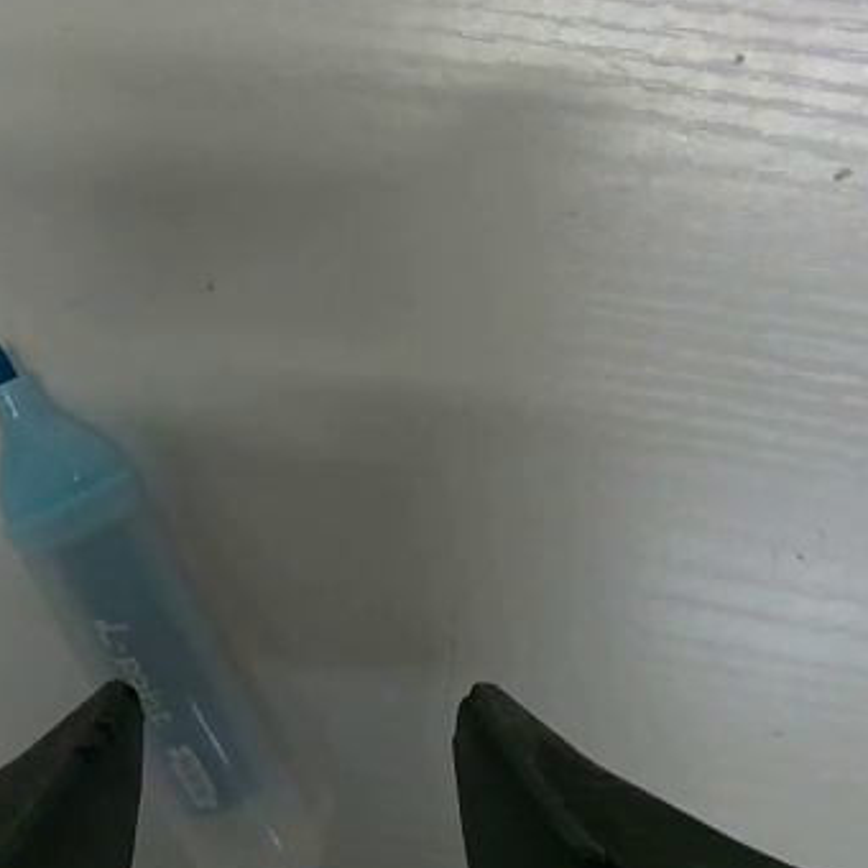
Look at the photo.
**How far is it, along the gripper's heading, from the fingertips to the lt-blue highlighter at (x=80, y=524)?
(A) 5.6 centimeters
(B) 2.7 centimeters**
(B) 2.7 centimeters

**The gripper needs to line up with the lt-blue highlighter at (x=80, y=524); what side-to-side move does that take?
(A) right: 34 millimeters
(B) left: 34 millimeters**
(B) left: 34 millimeters

